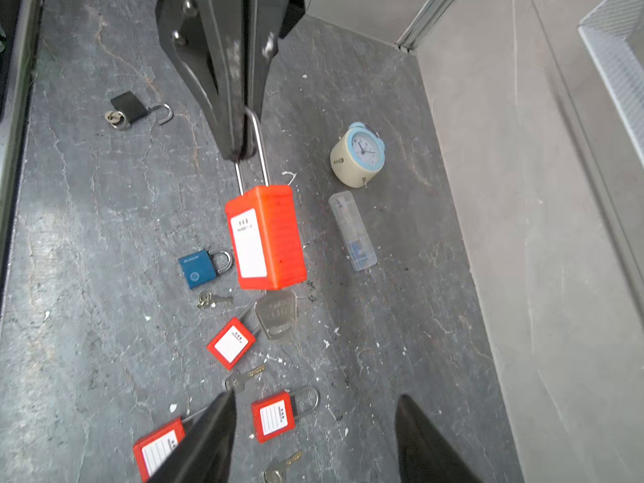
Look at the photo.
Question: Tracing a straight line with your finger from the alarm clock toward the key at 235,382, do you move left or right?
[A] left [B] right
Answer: A

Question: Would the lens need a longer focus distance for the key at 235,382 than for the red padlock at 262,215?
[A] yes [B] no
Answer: A

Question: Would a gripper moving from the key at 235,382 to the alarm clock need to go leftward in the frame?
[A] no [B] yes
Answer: A

